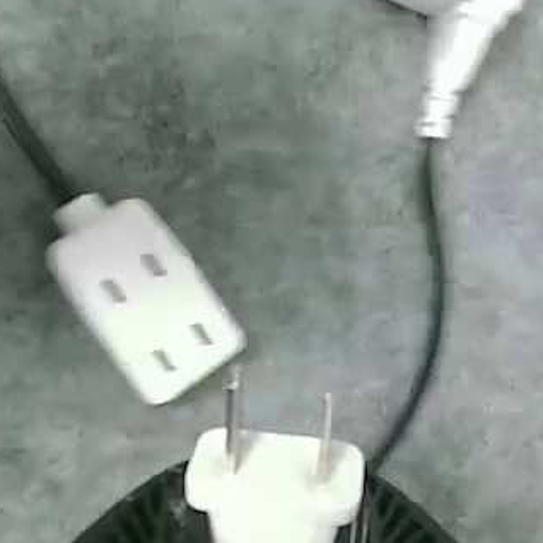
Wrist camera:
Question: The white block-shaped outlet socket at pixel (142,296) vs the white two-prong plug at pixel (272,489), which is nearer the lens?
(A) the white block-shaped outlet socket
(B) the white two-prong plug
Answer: B

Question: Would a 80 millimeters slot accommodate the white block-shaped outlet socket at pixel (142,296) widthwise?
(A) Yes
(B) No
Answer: A

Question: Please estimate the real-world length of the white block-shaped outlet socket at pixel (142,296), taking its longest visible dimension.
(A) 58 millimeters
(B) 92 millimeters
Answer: A

